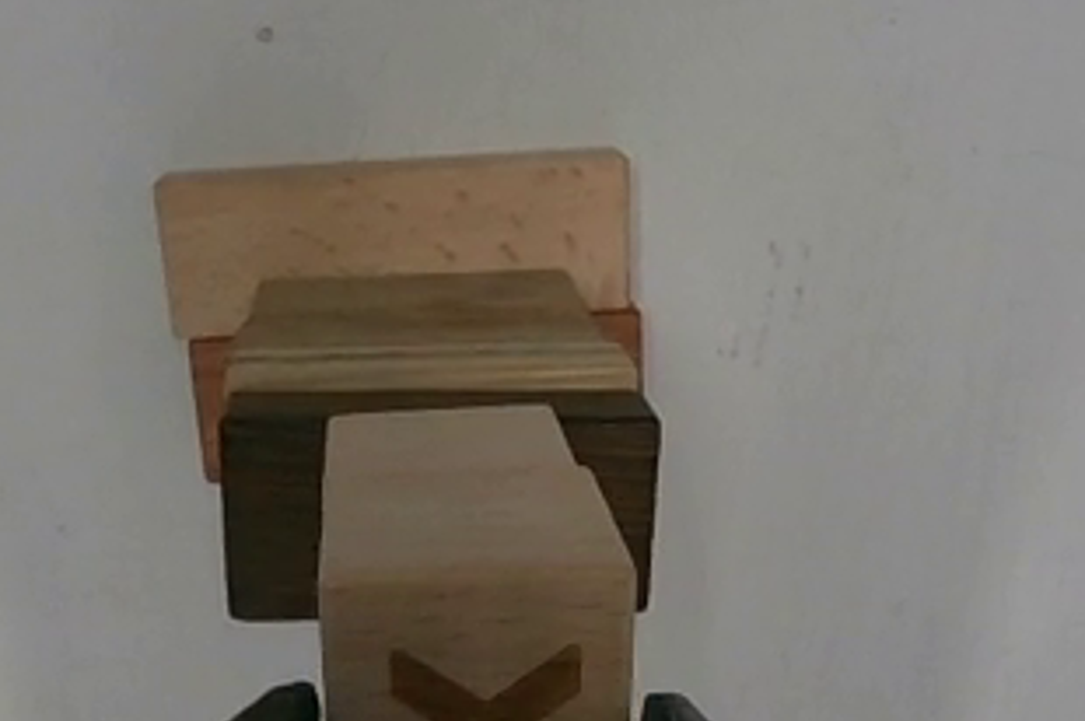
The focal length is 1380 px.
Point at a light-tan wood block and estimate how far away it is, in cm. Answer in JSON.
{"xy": [477, 579], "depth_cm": 13.1}
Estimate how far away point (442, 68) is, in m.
0.265
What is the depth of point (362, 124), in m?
0.268
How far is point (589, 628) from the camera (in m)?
0.133
